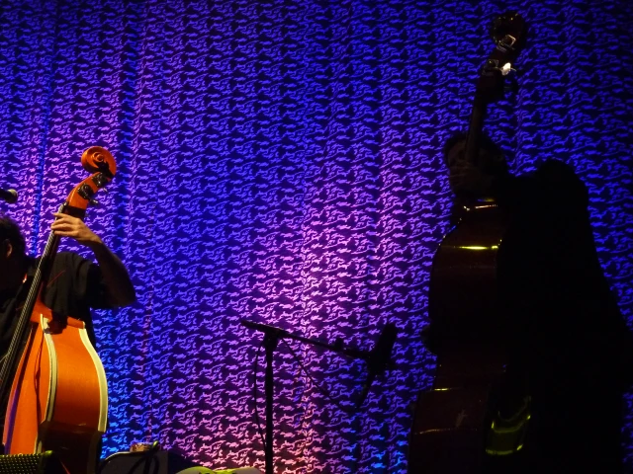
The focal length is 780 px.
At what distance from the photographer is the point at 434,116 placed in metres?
3.84

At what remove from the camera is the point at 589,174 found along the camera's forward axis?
3.47 metres

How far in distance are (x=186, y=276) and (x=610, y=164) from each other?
2.11 metres

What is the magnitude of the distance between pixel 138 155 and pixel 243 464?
5.68 ft

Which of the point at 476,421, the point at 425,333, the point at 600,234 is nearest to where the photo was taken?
the point at 476,421

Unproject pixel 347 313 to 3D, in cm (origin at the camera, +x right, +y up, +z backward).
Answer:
(15, -37, -376)

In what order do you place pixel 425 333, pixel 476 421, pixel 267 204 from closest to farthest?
pixel 476 421 < pixel 425 333 < pixel 267 204

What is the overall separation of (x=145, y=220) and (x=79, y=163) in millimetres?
559

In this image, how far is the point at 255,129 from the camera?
13.6 feet

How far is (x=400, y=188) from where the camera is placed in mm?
3814

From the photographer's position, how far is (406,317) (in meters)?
3.67

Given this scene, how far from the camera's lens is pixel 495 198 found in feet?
8.09

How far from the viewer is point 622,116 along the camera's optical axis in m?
3.49

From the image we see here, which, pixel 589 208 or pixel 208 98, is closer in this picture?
pixel 589 208

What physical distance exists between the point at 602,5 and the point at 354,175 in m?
1.38

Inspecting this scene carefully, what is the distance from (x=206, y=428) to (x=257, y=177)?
131 cm

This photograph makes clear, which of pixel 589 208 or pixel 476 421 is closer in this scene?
pixel 476 421

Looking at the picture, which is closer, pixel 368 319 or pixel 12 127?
pixel 368 319

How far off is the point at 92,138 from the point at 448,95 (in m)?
1.97

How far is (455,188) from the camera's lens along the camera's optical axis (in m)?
2.47

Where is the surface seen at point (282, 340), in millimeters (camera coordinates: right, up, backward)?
(-169, -511, -3842)

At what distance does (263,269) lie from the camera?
397cm

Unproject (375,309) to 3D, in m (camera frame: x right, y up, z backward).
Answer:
(0.28, -0.35, -3.71)
